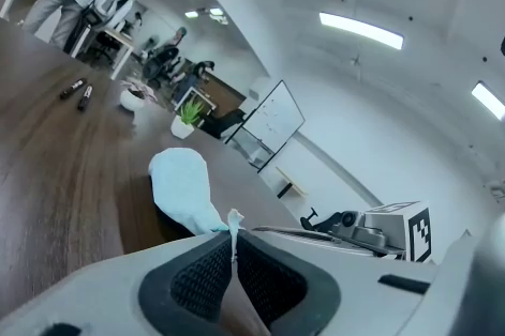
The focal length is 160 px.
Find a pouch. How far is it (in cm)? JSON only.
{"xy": [182, 181], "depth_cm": 22.0}
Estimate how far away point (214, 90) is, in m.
4.72
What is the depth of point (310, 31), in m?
2.67
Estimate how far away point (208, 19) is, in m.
4.16
